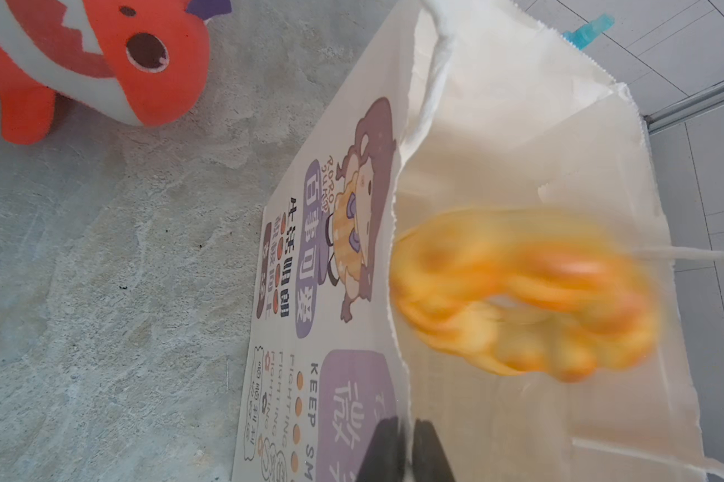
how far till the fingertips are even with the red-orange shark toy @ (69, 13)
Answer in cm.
~18.8 centimeters.

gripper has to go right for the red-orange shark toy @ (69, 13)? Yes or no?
No.

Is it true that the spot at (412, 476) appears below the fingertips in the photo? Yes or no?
Yes.

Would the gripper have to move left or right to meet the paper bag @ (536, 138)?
Right.

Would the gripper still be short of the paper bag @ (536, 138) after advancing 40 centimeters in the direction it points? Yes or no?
No.

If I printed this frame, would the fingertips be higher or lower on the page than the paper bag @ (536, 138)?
Lower.

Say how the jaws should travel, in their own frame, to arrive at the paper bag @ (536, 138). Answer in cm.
8.4 centimeters right; 2.6 centimeters up; 16.2 centimeters forward.

